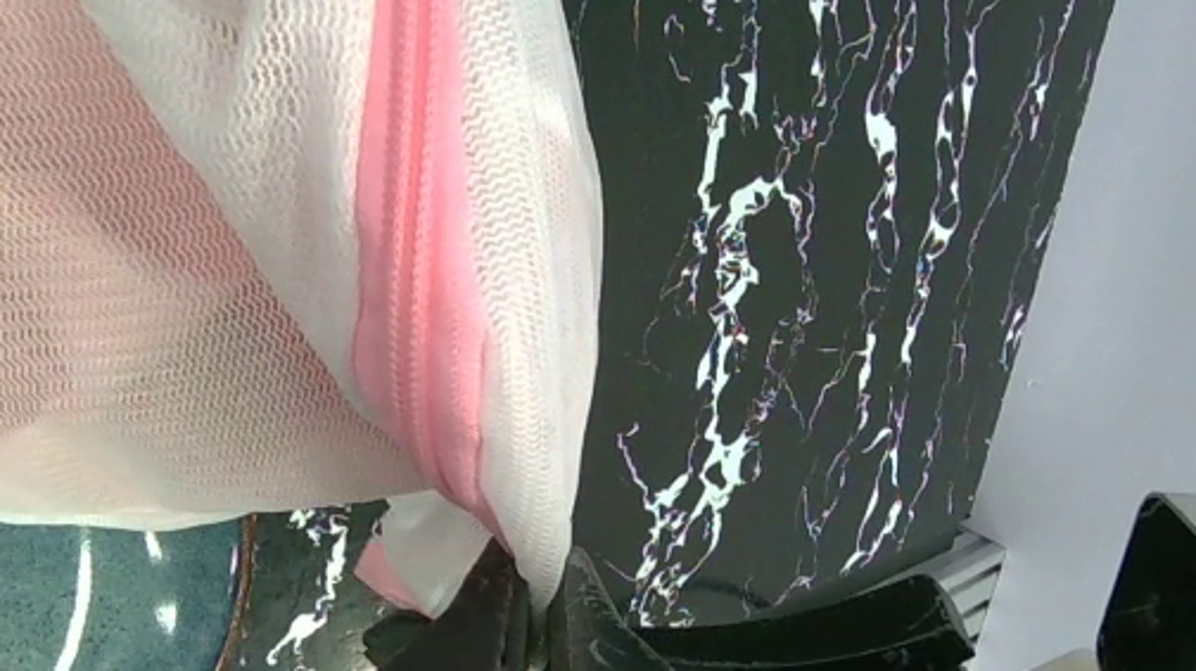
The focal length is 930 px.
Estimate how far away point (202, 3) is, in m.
0.10
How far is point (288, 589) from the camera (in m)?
0.29
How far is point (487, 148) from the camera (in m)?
0.11
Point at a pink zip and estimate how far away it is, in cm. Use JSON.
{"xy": [421, 328], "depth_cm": 11.1}
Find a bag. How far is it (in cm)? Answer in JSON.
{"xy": [331, 86], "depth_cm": 10.1}
